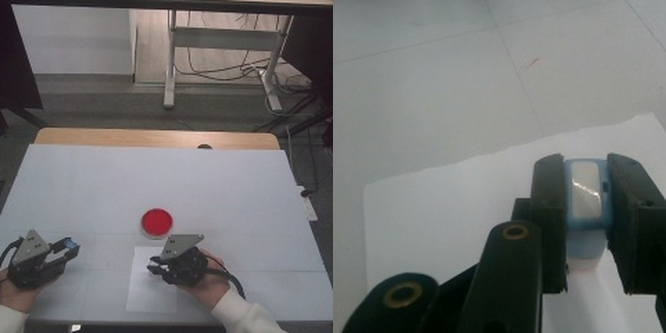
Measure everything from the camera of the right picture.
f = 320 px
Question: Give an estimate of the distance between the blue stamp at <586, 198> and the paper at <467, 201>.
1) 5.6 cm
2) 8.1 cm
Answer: 2

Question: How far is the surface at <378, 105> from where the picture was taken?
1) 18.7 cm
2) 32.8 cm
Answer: 1

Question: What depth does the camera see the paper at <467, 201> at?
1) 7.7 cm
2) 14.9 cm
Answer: 2

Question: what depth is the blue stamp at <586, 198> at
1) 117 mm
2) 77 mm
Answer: 2

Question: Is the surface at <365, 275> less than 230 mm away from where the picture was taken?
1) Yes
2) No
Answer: 1

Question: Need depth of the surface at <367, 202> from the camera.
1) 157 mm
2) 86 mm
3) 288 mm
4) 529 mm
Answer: 1

